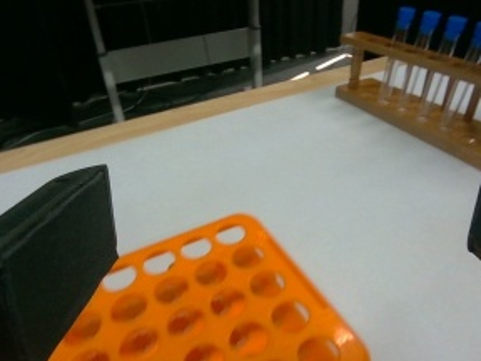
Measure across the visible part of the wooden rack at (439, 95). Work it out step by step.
Actual size ≈ 8.9 cm
Edges: (427, 141), (451, 57)
Size in pixels = √((451 - 427)² + (141 - 57)²) = 87 px
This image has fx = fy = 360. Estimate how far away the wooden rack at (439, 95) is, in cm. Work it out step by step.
Distance from the camera = focal length · actual size / size in pixels = 360 · 8.9 / 87 = 36.8 cm
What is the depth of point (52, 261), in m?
0.066
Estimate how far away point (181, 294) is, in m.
0.190
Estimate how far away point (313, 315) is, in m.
0.174
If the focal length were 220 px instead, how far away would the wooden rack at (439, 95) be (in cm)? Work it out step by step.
Distance from the camera = focal length · actual size / size in pixels = 220 · 8.9 / 87 = 22.5 cm
